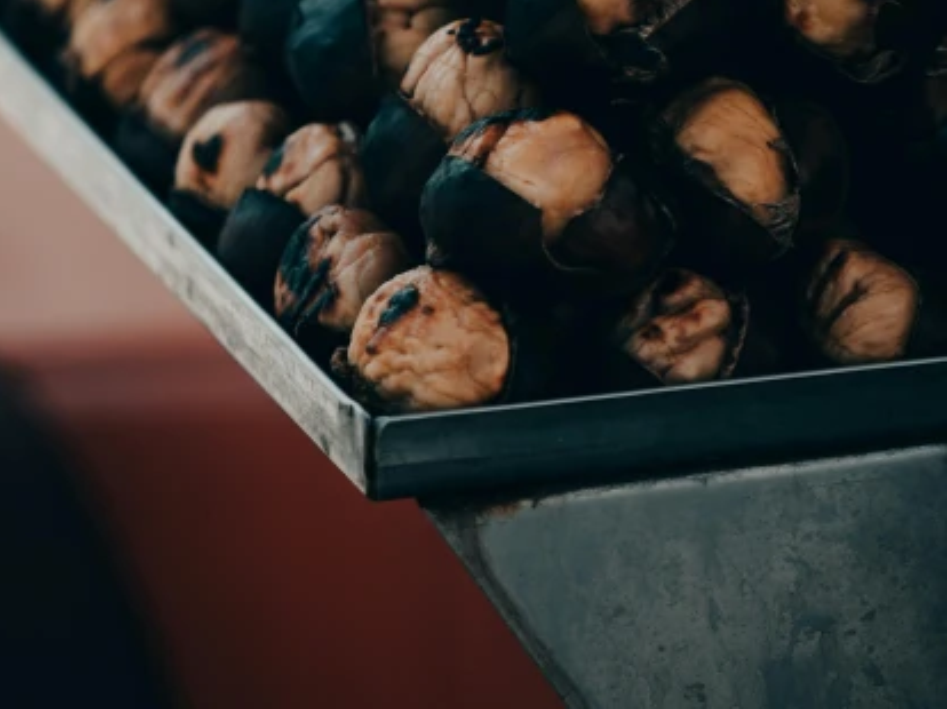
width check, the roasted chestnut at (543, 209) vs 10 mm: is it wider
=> Yes.
